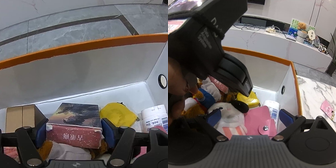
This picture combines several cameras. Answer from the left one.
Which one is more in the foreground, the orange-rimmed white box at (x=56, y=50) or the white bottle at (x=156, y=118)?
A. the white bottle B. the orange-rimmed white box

B

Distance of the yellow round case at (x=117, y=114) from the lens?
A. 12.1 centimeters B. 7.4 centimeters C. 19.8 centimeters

C

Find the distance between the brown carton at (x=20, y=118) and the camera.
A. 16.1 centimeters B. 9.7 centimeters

A

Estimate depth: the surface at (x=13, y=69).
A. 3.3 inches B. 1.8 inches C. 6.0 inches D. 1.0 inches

C

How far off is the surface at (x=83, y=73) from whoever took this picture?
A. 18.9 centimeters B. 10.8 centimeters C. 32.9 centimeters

A

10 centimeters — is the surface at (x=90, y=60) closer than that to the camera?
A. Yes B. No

B

